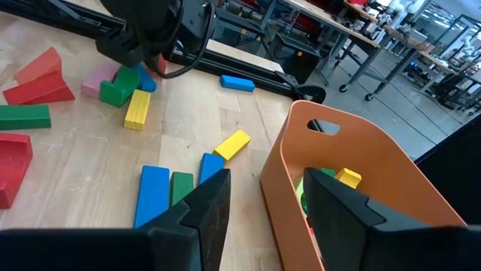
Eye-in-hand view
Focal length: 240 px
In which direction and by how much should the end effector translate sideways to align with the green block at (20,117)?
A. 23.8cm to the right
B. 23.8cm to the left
B.
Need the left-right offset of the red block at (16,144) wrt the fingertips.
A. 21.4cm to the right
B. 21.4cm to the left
B.
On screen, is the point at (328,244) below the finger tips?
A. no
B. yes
B.
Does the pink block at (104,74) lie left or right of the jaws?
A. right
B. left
B.
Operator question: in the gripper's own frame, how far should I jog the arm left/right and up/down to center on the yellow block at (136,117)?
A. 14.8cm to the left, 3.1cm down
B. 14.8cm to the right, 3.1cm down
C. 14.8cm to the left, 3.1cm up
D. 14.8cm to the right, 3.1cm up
A.
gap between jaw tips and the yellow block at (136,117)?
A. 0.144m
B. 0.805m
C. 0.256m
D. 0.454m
C.
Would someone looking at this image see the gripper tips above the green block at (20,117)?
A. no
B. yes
A.
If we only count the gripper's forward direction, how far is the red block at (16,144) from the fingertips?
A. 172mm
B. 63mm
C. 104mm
C.
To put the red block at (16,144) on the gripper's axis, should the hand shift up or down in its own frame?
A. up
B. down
B.
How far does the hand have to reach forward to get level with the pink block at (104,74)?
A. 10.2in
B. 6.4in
A.
